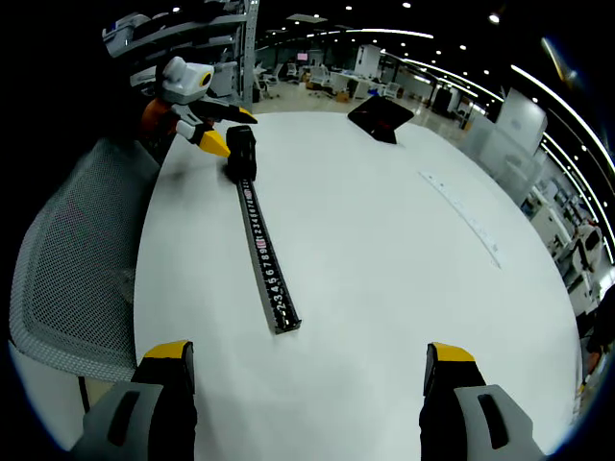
What's the distance to the surface at column 201, row 159 from the camera position?
Approximately 35.6 centimeters.
Now find how far the surface at column 201, row 301 is from the surface at column 294, row 326.
About 10.3 centimeters.
What distance is there between the surface at column 201, row 159 and the surface at column 439, row 140?
The distance is about 97.1 centimeters.
I need to know which is nearer the camera, the surface at column 439, row 140 or the surface at column 201, row 301.
The surface at column 201, row 301, by the look of it.
How big is the depth gap between the surface at column 180, row 151 and the surface at column 214, row 189?
That's about 8.2 centimeters.
Pick the farther one: the surface at column 268, row 254 or the surface at column 294, row 326.
Probably the surface at column 268, row 254.
